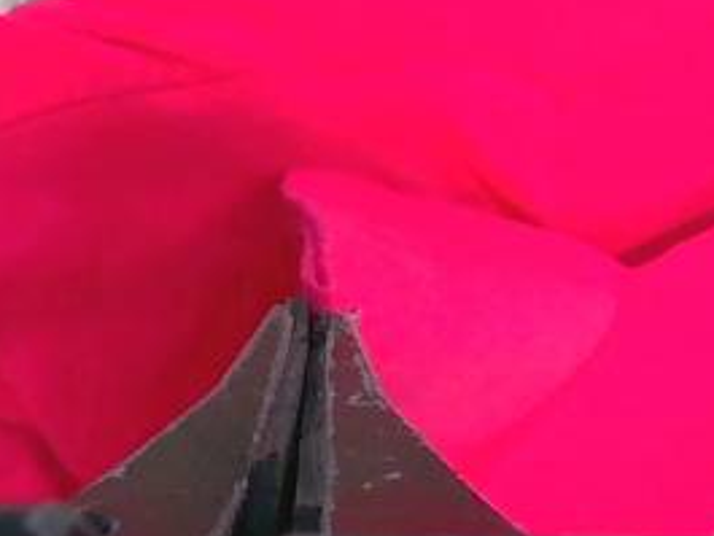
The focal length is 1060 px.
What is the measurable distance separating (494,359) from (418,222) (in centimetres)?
4.8

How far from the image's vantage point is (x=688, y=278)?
38.0 cm

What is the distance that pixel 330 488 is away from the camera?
0.281ft

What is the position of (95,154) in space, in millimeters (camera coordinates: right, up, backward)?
(-70, 30, -280)

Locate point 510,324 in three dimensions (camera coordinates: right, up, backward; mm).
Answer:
(47, -17, -324)

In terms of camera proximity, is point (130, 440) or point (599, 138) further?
point (599, 138)

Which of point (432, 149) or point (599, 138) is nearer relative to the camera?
point (432, 149)

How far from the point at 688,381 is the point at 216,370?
17.8 cm

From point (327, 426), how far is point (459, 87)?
0.820ft

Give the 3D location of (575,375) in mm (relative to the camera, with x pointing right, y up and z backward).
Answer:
(74, -36, -361)

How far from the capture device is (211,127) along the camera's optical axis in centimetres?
29.7

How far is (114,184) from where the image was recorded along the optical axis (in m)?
0.284

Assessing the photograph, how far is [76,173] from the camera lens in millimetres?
278

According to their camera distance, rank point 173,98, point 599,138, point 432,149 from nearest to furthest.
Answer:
1. point 173,98
2. point 432,149
3. point 599,138

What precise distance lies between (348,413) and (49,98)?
0.636 ft

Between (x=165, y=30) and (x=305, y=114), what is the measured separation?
4.9cm

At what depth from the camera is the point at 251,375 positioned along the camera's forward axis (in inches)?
4.54

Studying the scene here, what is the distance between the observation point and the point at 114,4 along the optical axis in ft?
0.941

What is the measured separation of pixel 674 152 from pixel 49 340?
230 mm

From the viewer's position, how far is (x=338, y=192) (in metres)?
0.314

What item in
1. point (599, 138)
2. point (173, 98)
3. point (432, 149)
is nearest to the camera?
point (173, 98)

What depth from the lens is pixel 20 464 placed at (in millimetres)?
281
